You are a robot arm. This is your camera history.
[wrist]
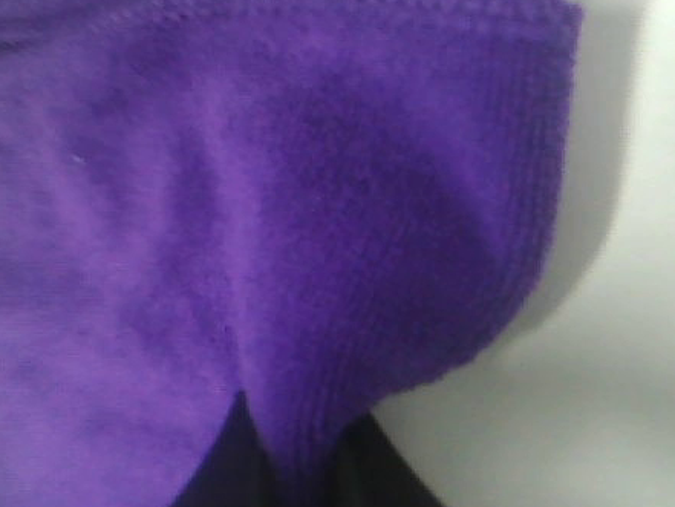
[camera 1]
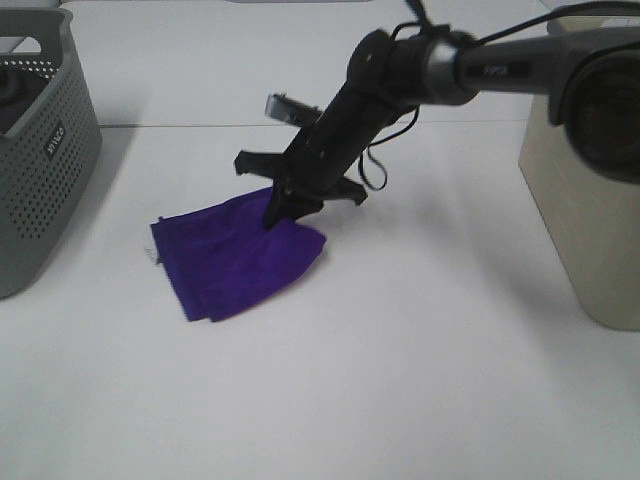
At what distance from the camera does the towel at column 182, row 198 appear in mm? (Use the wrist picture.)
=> 143 mm
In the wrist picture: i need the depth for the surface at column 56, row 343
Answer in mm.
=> 168 mm
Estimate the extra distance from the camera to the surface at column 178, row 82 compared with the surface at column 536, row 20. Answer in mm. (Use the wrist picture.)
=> 29 mm
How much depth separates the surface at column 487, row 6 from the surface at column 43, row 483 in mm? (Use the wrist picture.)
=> 69 mm
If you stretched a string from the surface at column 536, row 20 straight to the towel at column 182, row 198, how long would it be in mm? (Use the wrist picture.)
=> 70 mm
